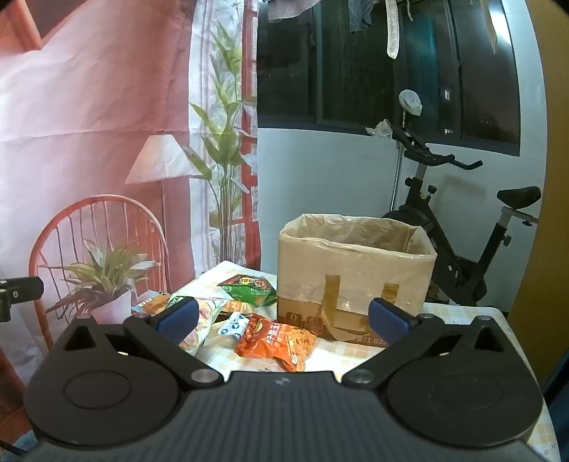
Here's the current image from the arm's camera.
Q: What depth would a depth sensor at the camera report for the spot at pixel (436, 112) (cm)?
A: 155.3 centimetres or so.
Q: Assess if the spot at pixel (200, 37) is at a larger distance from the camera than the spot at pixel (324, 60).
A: No
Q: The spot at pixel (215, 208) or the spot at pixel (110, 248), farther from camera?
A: The spot at pixel (215, 208) is more distant.
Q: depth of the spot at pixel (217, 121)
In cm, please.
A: Depth: 78.7 centimetres.
